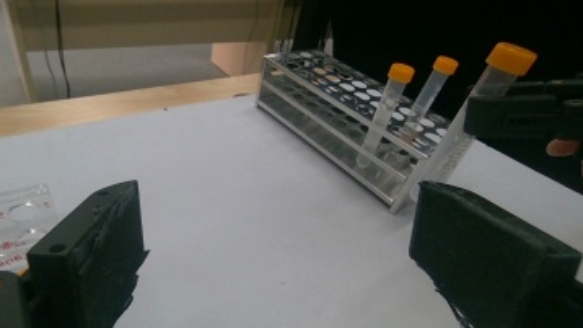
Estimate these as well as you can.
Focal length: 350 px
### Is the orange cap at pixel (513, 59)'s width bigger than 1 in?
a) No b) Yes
a)

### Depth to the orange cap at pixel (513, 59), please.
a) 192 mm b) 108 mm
a)

